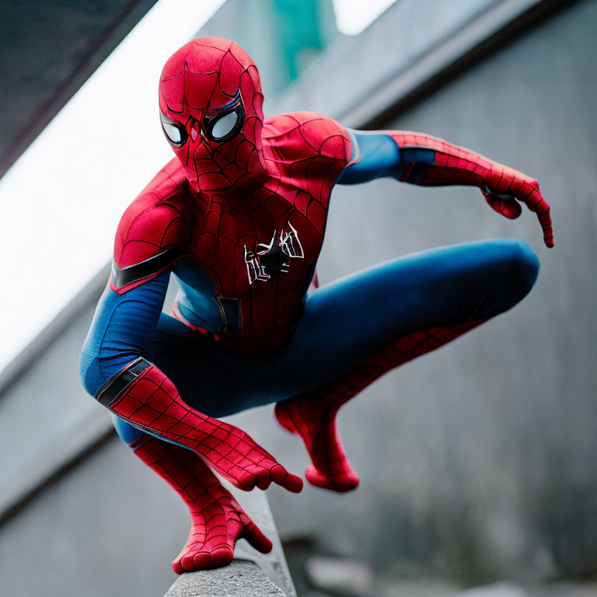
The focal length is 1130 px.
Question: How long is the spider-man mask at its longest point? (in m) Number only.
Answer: 0.25

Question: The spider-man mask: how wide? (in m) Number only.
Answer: 0.16

